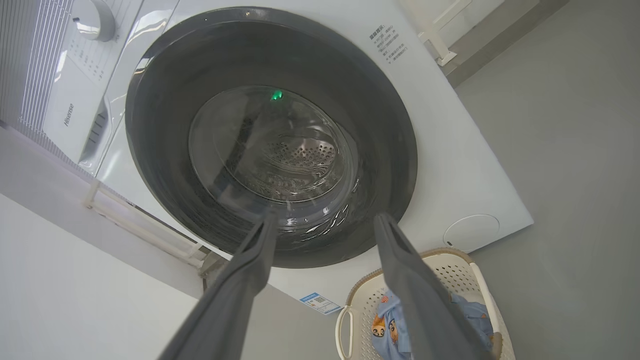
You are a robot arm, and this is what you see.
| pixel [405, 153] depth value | 348 mm |
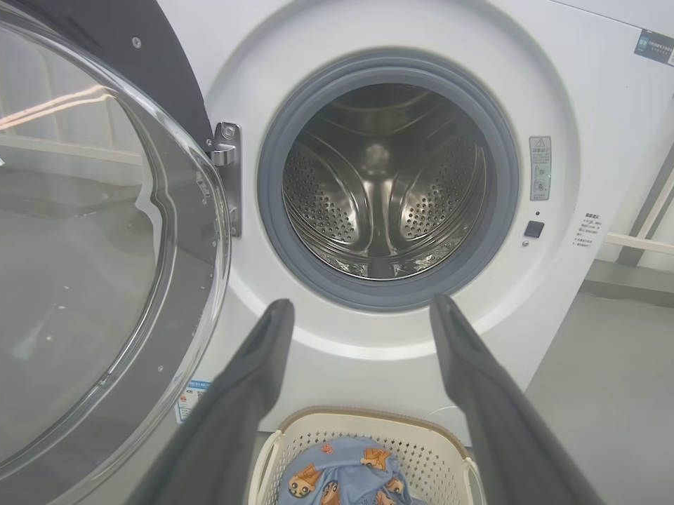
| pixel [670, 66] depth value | 316 mm |
